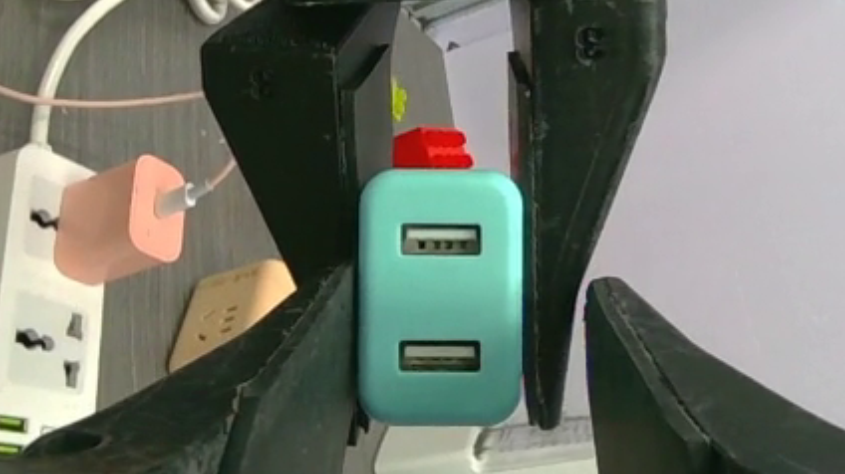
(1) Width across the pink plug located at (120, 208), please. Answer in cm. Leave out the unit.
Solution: 4
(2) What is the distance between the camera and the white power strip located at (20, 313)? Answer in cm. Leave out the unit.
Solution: 32
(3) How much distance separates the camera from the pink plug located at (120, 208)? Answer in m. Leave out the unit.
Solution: 0.33
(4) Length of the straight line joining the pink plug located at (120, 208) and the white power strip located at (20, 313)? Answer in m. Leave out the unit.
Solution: 0.05
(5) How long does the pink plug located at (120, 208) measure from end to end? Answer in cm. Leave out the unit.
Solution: 6
